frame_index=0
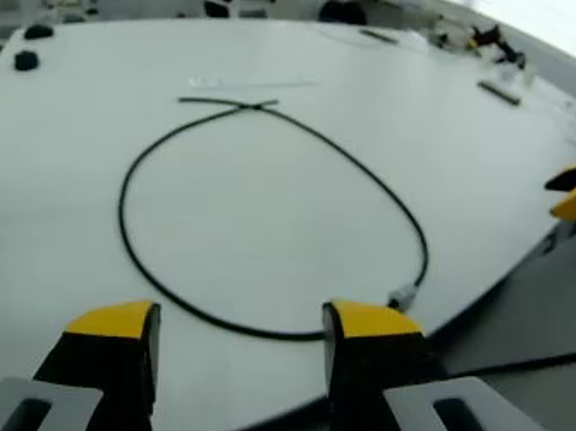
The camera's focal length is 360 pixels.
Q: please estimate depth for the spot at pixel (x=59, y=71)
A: Maybe 24.1 in.
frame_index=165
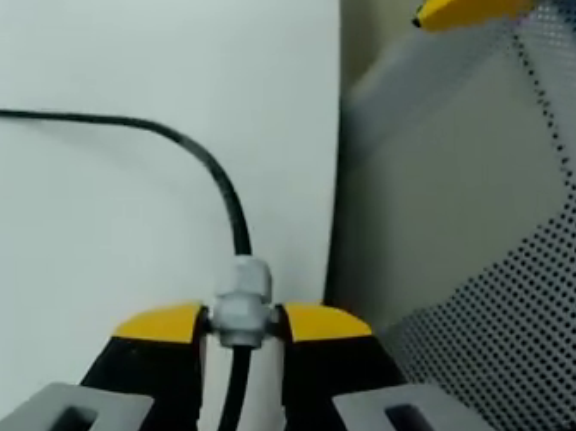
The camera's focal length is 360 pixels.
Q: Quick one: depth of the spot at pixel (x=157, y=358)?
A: Depth: 3.1 in.
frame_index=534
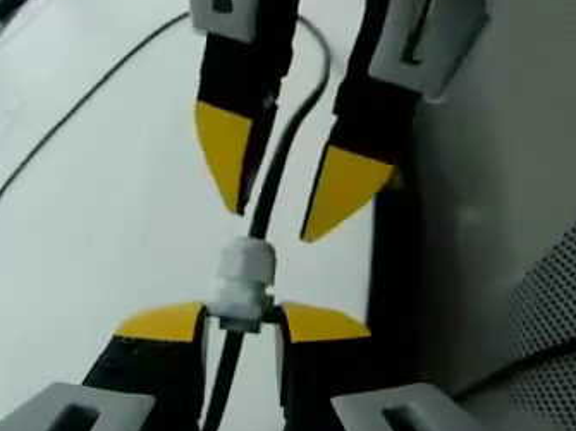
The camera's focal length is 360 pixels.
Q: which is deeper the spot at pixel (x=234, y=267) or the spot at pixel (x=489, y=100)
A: The farther one is the spot at pixel (x=489, y=100).
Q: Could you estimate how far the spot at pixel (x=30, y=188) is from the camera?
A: Roughly 14.6 in.
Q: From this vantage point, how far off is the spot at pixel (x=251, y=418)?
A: It's about 8.1 in away.
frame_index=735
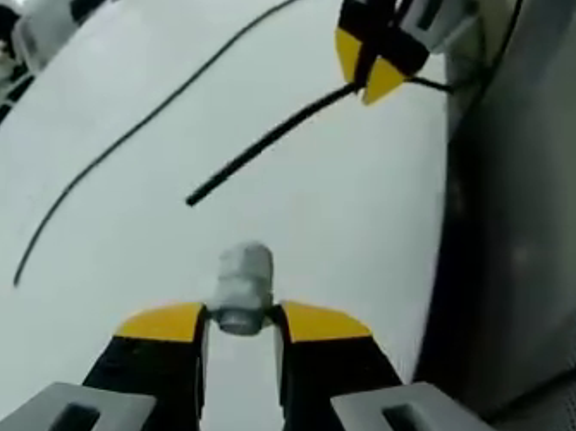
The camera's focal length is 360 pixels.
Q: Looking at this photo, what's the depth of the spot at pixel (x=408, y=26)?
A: Somewhere near 6.1 in.
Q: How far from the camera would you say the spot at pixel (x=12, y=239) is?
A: 18.2 in or so.
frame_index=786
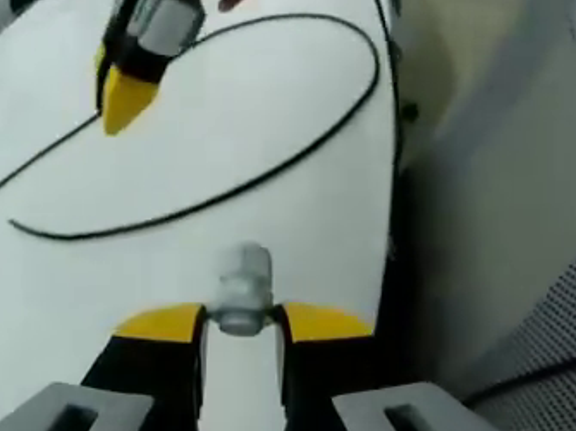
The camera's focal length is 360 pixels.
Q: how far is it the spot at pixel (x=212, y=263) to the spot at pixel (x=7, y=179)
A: 12.9 in
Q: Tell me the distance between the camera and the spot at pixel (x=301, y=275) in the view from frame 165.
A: 8.0 in or so.
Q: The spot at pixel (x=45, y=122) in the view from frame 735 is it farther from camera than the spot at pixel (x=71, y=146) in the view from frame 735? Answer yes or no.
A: Yes
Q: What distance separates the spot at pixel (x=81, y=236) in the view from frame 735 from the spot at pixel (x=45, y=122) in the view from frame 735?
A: I get 17.2 in.
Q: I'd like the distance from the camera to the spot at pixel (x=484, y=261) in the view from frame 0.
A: Looks like 16.7 in.
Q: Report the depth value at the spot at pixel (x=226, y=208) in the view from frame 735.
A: Close to 13.2 in.
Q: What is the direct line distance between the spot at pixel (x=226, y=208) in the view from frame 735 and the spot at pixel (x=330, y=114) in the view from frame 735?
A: Approximately 5.4 in.
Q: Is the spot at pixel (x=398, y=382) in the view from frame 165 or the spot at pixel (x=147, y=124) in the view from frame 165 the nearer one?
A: It looks like the spot at pixel (x=398, y=382) in the view from frame 165 is nearer.
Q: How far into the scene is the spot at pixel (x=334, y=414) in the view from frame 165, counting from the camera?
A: Approximately 2.4 in.
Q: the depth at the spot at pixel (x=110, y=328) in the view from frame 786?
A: It's roughly 10.3 in from the lens.
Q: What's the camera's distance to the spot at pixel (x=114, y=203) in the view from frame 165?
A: It's 8.1 in away.
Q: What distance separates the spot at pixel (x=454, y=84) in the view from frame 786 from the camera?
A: 54.8 in, roughly.
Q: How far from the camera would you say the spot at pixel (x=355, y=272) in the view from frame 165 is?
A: Roughly 8.8 in.
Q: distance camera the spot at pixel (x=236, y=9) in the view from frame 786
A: That's 20.6 in.
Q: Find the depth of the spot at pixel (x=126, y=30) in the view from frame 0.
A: Estimated at 34.6 in.
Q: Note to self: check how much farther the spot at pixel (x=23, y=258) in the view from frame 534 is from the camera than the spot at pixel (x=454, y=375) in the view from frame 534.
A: Around 5.6 in deeper.
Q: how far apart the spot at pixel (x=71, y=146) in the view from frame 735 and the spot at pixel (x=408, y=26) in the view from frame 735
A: 22.5 in
